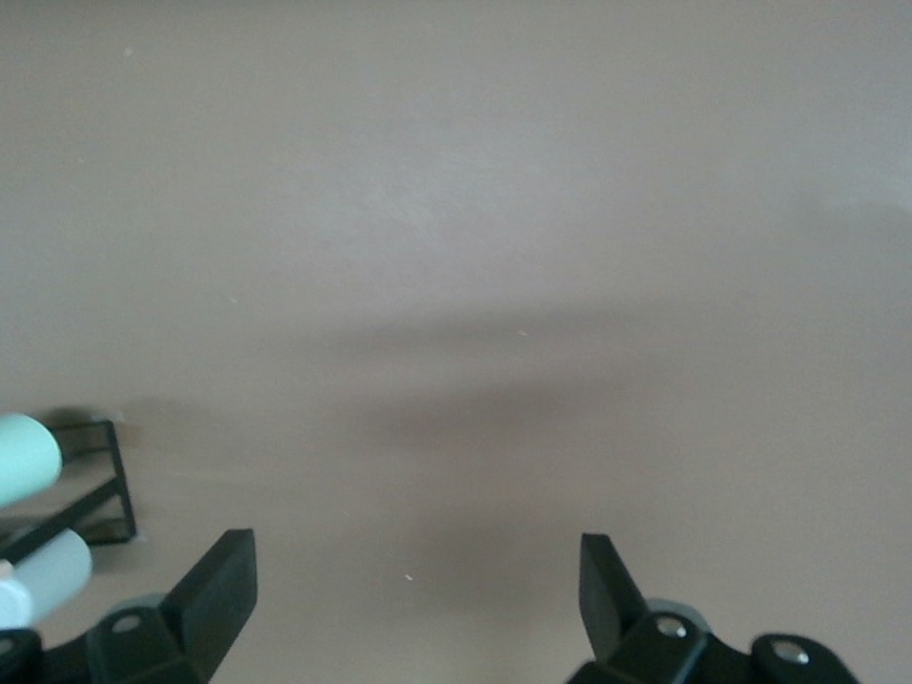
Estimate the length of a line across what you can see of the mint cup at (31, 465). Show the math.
True span ~ 6.6 cm
Edge pixels: (31, 418), (31, 495)
Span in the image = 495 - 418 = 77 px
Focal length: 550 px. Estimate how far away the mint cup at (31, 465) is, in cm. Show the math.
Depth = focal length * true span / span in the image = 550 * 6.6 / 77 = 47.1 cm
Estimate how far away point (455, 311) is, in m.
0.554
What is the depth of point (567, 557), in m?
0.600
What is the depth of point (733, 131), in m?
0.533
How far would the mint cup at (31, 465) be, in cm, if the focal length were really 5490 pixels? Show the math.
Depth = focal length * true span / span in the image = 5490 * 6.6 / 77 = 470.6 cm
